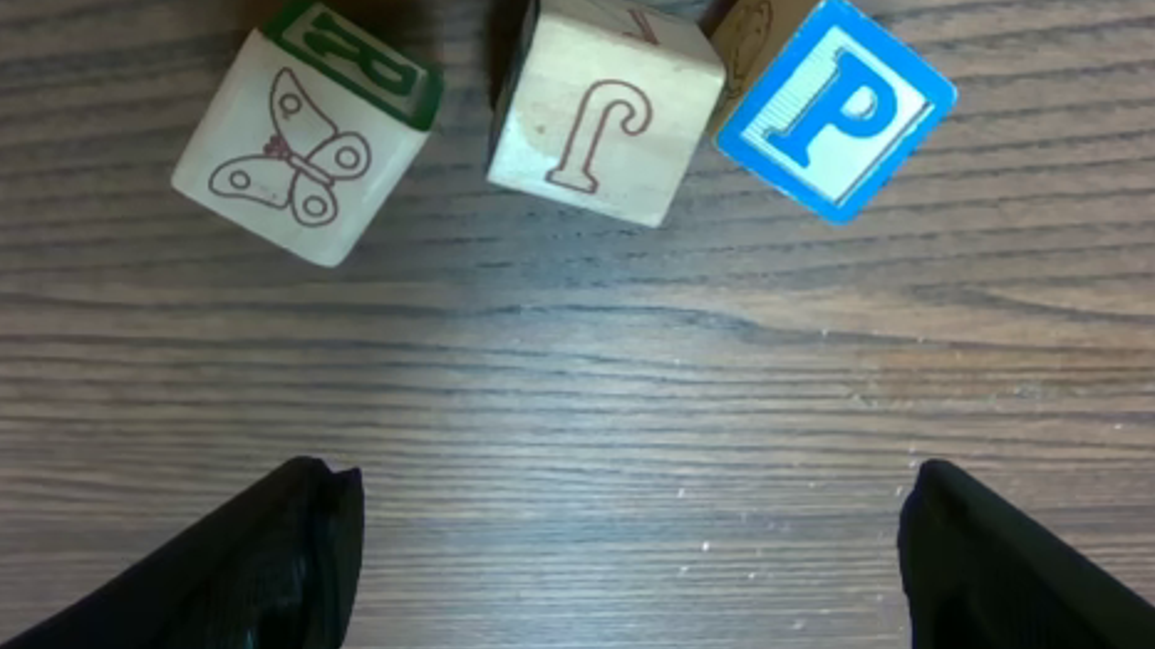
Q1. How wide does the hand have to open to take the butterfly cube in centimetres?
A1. I'd put it at 2.9 cm.

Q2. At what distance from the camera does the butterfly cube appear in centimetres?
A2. Approximately 12.2 cm.

